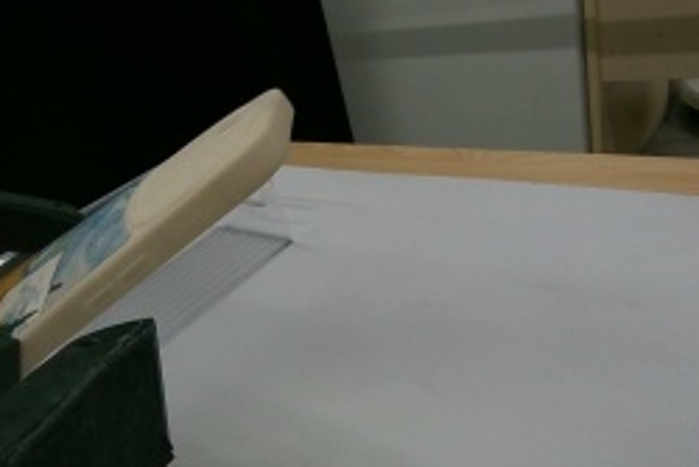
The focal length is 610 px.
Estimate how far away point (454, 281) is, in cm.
38.3
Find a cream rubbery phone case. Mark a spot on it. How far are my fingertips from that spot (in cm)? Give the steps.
Where the fingertips would meet: pixel (429, 340), depth ≈ 11.2 cm
Cream rubbery phone case: pixel (48, 297), depth ≈ 19.5 cm
Forward = object depth − fingertip depth = 19.5 − 11.2 = 8.3 cm
Right of the fingertips ≈ -11.6 cm
Down from the fingertips ≈ -0.9 cm
Distance = √(forward² + right² + down²) = √(8.3² + (-11.6)² + (-0.9)²) = 14.3 cm
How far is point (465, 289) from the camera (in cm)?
37.5
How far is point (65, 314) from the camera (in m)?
0.188
